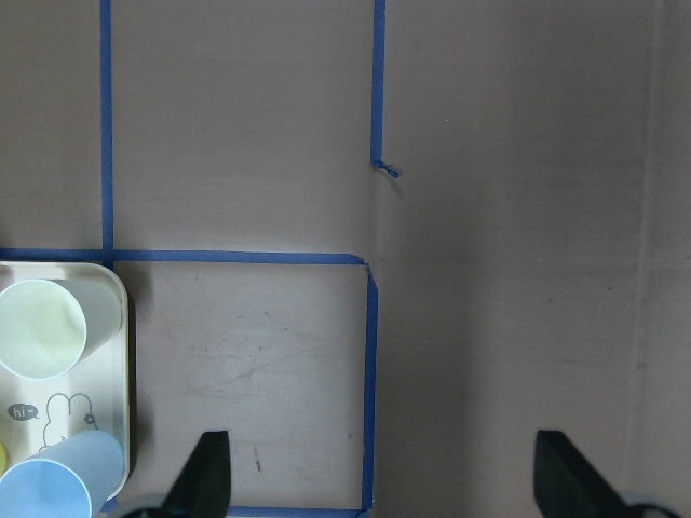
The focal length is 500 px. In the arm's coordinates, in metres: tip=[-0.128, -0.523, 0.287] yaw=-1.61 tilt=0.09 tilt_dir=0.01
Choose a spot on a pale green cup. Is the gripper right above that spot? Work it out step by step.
Pale green cup: pixel (43, 329)
Spot straight below the gripper: (366, 316)
Offset right in the picture ≈ -0.292 m
Offset up in the picture ≈ -0.005 m
Picture right, in the arm's axes = (cos(yaw), sin(yaw)) = (cos(-1.61), sin(-1.61)) = (-0.039, -0.999)
Picture up, in the arm's axes = (-sin(yaw), cos(yaw)) = (0.999, -0.039)
Move = offset right × picture right + offset up × picture up = -0.292 × (-0.039, -0.999) + (-0.005) × (0.999, -0.039) = (0.006, 0.292) m
Goal = tip + move = (-0.128, -0.523) + (0.006, 0.292) = (-0.122, -0.231) m
Length of the move = √(0.006² + 0.292²) = 0.292 m
Lined up (within 0.02 m)? 0.292 ≥ 0.02, so no
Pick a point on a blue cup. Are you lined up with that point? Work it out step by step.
Blue cup: pixel (54, 498)
Spot straight below the gripper: (366, 316)
Offset right in the picture ≈ -0.275 m
Offset up in the picture ≈ -0.150 m
Picture right, in the arm's axes = (cos(yaw), sin(yaw)) = (cos(-1.61), sin(-1.61)) = (-0.039, -0.999)
Picture up, in the arm's axes = (-sin(yaw), cos(yaw)) = (0.999, -0.039)
Move = offset right × picture right + offset up × picture up = -0.275 × (-0.039, -0.999) + (-0.150) × (0.999, -0.039) = (-0.139, 0.281) m
Goal = tip + move = (-0.128, -0.523) + (-0.139, 0.281) = (-0.267, -0.242) m
Length of the move = √((-0.139)² + 0.281²) = 0.313 m
Lined up (within 0.02 m)? 0.313 ≥ 0.02, so no
